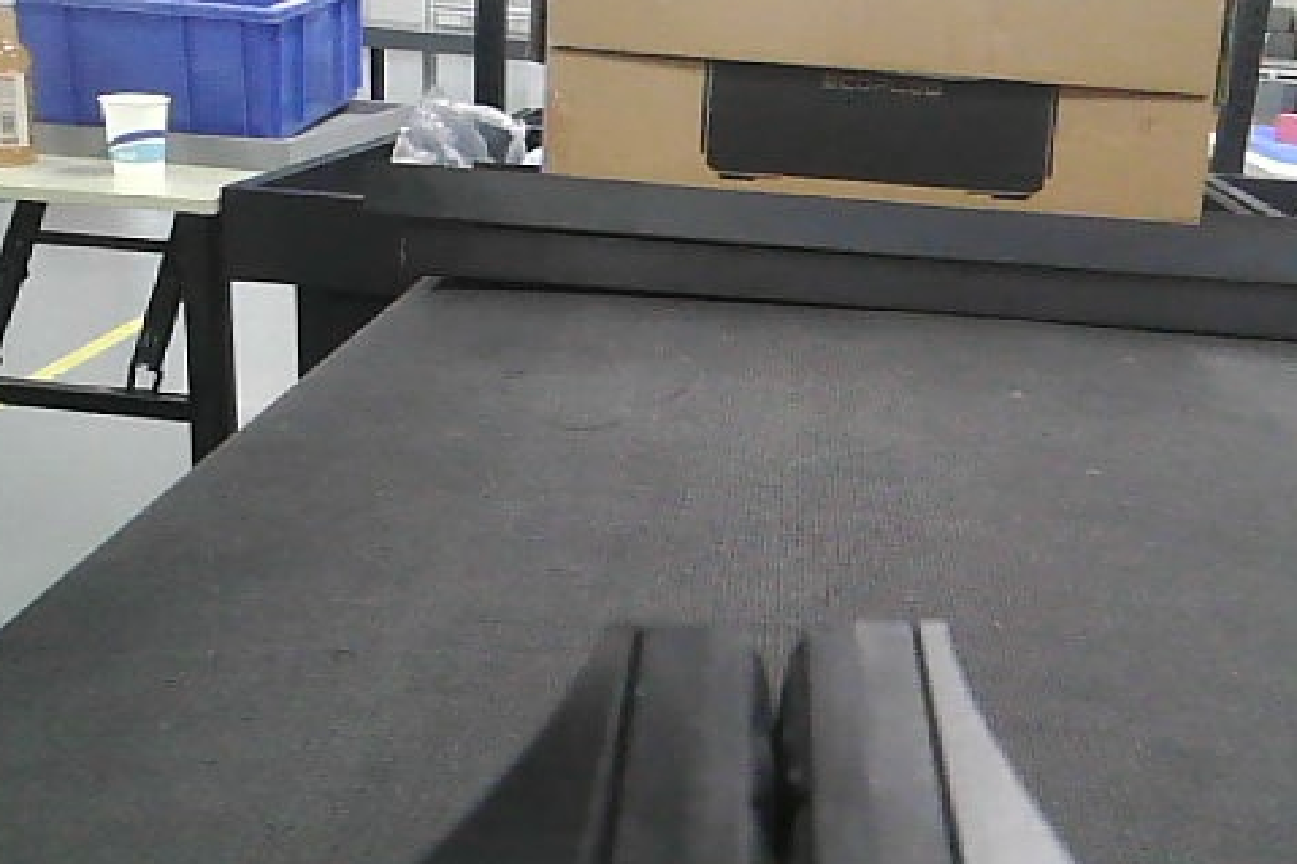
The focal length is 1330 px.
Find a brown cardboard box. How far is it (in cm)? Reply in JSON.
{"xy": [881, 41], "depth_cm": 89.0}
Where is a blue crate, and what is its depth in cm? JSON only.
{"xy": [185, 47], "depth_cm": 131.9}
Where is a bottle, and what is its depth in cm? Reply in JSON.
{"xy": [1, 82], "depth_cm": 124.8}
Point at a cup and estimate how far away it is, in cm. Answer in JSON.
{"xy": [134, 128], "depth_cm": 127.7}
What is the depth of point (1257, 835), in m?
0.39
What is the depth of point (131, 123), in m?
1.27
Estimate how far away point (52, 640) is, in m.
0.45
